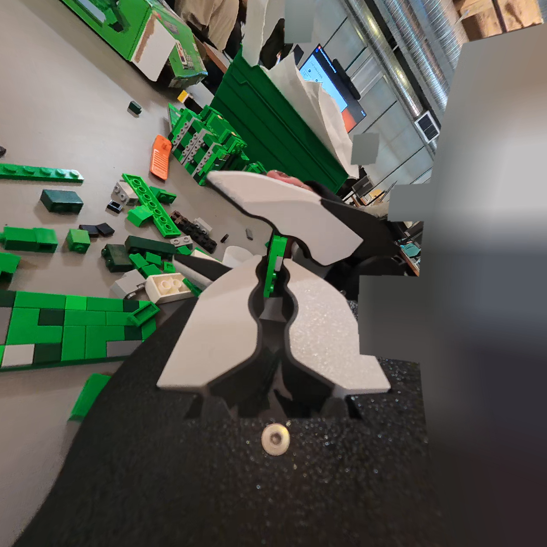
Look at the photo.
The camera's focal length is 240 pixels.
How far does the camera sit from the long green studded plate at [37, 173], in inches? The camera is 5.5 in from the long green studded plate at [37, 173].
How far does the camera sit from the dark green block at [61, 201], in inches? About 5.3 in.
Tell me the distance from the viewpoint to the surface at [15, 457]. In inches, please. I'd say 3.1 in.
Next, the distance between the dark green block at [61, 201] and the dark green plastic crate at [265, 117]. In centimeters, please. Roughly 37.7 cm.
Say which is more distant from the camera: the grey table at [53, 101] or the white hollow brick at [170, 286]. It's the grey table.
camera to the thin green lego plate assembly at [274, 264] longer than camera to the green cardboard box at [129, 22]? No.
